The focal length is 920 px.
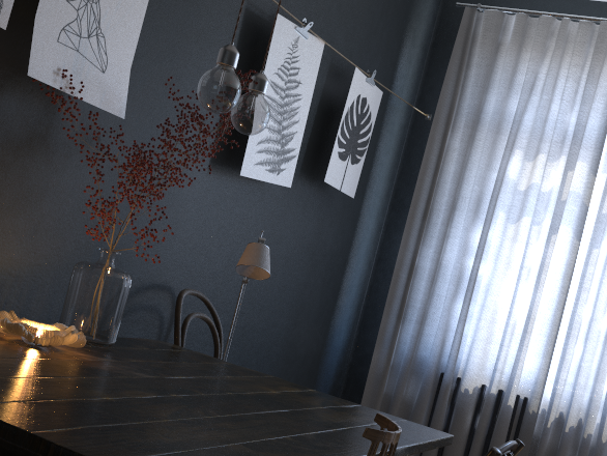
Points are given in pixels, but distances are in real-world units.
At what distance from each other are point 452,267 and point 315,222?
944 millimetres

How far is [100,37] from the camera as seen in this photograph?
9.00 feet

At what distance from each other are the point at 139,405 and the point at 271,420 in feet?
1.28

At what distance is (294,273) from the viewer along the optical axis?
4.52 m

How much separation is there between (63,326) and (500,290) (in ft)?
9.73

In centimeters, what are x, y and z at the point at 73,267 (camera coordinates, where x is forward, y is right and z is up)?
(300, -76, -13)

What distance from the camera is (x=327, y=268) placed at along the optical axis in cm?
487

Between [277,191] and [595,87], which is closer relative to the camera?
[277,191]

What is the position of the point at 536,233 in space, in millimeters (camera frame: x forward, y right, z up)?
(4929, 1238, -31)

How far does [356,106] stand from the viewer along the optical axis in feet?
14.7

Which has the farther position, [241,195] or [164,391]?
[241,195]

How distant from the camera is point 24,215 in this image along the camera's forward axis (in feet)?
9.01

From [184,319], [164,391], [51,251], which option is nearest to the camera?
[164,391]

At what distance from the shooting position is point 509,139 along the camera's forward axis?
5.05 metres

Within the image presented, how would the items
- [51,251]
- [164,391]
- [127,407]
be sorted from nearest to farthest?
[127,407] → [164,391] → [51,251]

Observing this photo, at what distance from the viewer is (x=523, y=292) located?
493 cm

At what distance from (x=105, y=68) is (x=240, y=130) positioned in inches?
21.0

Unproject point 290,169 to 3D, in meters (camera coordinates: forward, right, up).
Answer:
(4.03, -0.06, 0.26)

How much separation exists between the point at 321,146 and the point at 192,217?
3.63 ft

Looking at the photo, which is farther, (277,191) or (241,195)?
(277,191)

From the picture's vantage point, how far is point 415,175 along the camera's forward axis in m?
5.43

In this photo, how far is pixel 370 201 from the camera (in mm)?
5203

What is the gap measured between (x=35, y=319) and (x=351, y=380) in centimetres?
283
